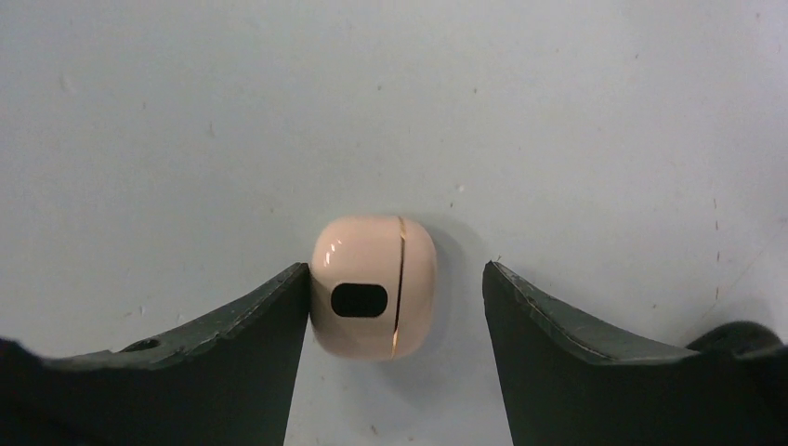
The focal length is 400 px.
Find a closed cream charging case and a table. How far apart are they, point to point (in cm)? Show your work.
Closed cream charging case: at (373, 286), depth: about 13.0 cm
Table: at (185, 93), depth: about 13.2 cm
Offset across the image: about 8.9 cm
Depth offset = 13.2 - 13.0 = 0.2 cm
Straight-line distance = sqrt(offset across the image^2 + depth offset^2) = sqrt(8.9^2 + 0.2^2) = 8.9 cm
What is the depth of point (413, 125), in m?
0.148
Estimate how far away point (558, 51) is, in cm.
15.2
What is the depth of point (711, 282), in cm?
19.1
